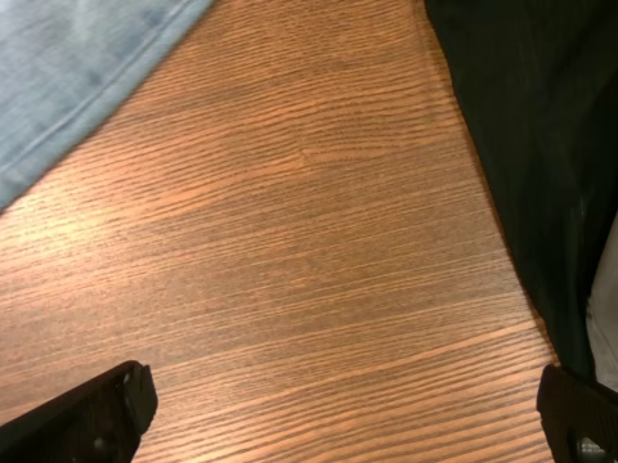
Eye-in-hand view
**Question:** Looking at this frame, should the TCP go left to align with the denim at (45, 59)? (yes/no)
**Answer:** Yes.

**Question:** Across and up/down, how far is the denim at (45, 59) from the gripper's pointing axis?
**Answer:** 155 mm to the left; 63 mm up.

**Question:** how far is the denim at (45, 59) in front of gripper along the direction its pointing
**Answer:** 156 mm.

